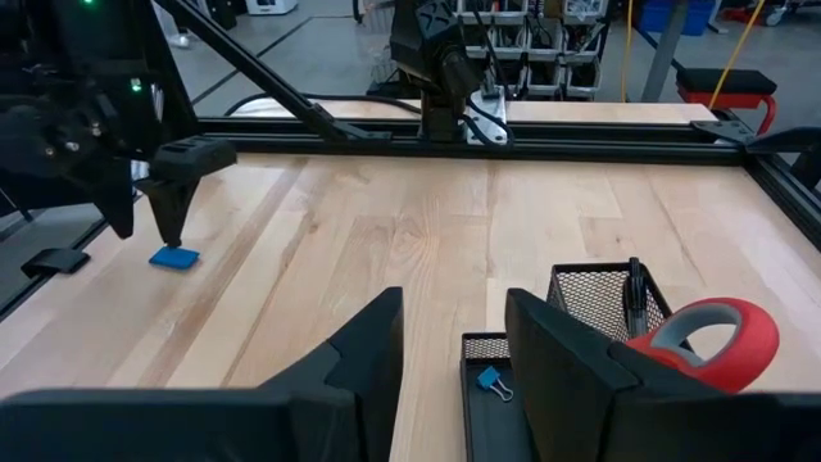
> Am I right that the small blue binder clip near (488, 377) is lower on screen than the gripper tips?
Yes.
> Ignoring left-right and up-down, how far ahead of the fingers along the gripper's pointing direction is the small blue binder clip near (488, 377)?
14.3 centimeters in the pointing direction.
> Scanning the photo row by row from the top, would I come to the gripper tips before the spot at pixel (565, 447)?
Yes.
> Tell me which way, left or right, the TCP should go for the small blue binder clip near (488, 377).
I'd say right.
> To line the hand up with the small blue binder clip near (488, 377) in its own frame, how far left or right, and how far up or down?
It's 4.2 centimeters right and 14.4 centimeters down in the gripper's frame.
